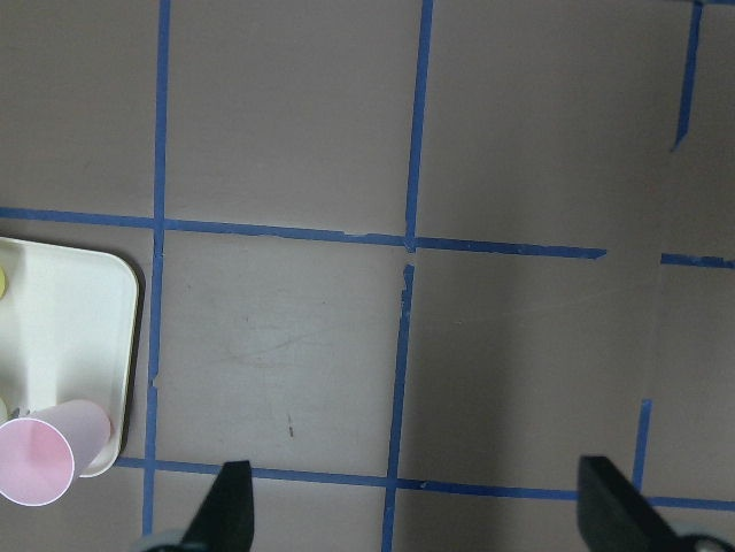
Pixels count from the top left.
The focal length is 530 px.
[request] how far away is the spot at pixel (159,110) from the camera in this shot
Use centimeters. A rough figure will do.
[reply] 50 cm
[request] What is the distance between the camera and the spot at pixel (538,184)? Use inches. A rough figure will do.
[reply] 20 in
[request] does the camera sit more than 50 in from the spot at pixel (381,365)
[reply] No
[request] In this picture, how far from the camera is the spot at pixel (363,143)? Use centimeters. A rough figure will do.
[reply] 50 cm
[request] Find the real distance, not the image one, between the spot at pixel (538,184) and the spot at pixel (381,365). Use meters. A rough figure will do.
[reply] 0.23 m
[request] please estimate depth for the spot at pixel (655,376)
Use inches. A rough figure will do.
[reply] 20 in
